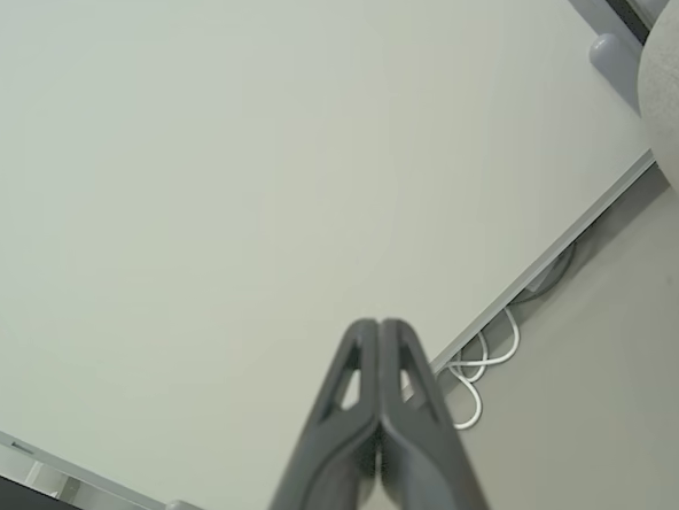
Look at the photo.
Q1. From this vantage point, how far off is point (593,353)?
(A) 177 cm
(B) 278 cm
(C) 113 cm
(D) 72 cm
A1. (D) 72 cm

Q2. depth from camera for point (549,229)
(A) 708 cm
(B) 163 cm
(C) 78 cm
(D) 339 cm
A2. (C) 78 cm

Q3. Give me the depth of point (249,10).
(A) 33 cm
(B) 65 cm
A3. (B) 65 cm

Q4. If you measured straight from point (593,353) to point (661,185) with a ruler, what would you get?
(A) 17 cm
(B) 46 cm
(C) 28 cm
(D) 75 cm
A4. (C) 28 cm

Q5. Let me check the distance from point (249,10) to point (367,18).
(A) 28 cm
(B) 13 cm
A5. (B) 13 cm

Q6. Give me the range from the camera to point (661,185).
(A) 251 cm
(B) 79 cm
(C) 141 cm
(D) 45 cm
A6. (B) 79 cm

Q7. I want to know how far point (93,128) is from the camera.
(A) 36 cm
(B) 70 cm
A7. (B) 70 cm

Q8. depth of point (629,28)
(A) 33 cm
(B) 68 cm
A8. (B) 68 cm

